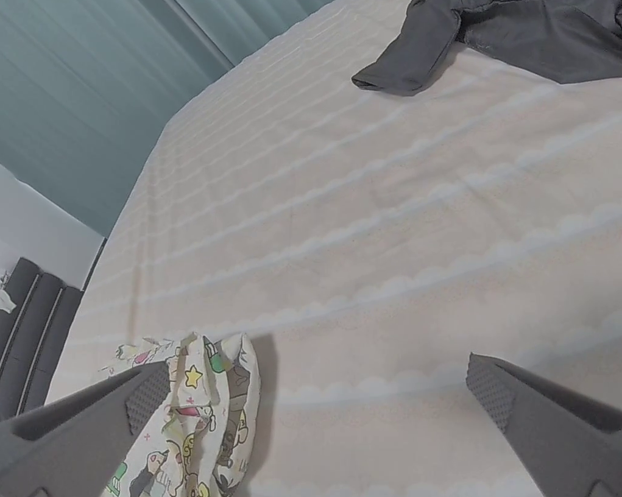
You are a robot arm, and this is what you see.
Q: Length of the straight line joining the spot at pixel x=300, y=475 and the spot at pixel x=261, y=323 in centimeters? Format: JSON
A: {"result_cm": 15.1}
Q: Tell me the distance from the viewpoint to the spot at pixel x=264, y=0. Use centimeters. Format: JSON
A: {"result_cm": 107.9}
Q: Camera distance of the spot at pixel x=261, y=323 in centimeters? Format: JSON
A: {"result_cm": 32.7}
Q: How far does the spot at pixel x=298, y=449 lie from the point of view of this shot in centimeters? Format: JSON
A: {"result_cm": 23.4}
Q: Find which of the spot at pixel x=188, y=68 and the spot at pixel x=371, y=315 lies farther from the camera. Format: JSON
A: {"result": "spot at pixel x=188, y=68"}
Q: Which one is closer to the lens, the spot at pixel x=548, y=371 or the spot at pixel x=300, y=475, in this image? Format: JSON
A: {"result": "spot at pixel x=548, y=371"}
Q: So how far is the spot at pixel x=188, y=68 from the spot at pixel x=548, y=371 in centimeters? Format: JSON
A: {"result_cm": 162.8}
